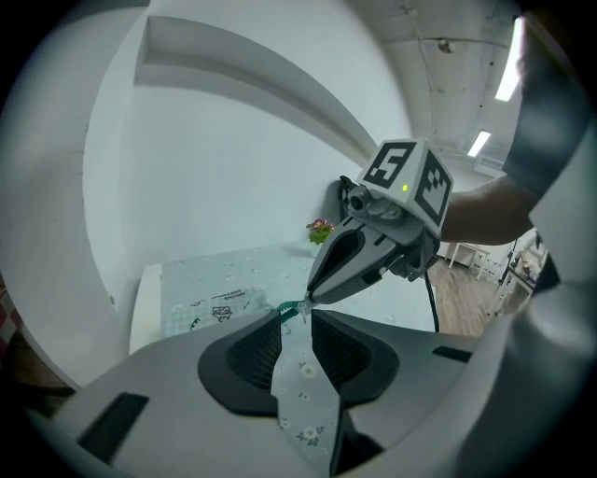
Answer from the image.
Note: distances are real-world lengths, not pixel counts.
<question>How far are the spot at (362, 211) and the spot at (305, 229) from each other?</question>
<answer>about 0.694 m</answer>
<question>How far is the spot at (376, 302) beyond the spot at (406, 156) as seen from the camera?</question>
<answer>about 0.230 m</answer>
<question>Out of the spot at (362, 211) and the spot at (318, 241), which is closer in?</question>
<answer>the spot at (362, 211)</answer>
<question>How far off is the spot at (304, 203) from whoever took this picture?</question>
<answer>about 0.773 m</answer>
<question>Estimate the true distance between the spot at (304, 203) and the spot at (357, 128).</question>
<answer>about 0.630 m</answer>
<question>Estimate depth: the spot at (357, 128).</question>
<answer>about 0.730 m</answer>
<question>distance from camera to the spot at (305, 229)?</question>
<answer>about 0.839 m</answer>
